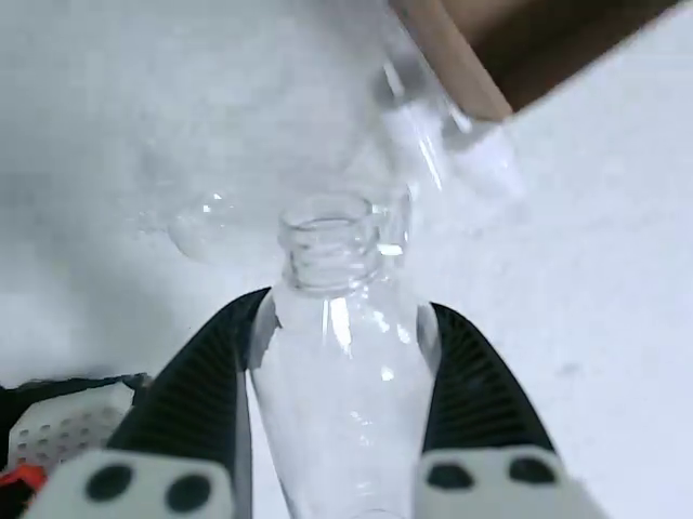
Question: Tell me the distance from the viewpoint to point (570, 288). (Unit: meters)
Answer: Depth: 0.249 m.

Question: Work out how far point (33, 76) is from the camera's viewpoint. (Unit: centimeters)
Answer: I'd estimate 20.1 cm.

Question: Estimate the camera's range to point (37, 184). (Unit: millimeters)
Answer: That's 214 mm.

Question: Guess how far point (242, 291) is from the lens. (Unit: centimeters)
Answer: Maybe 23.8 cm.

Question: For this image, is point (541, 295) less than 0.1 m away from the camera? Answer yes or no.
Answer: No

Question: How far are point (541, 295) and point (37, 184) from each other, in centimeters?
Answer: It's about 24.2 cm.

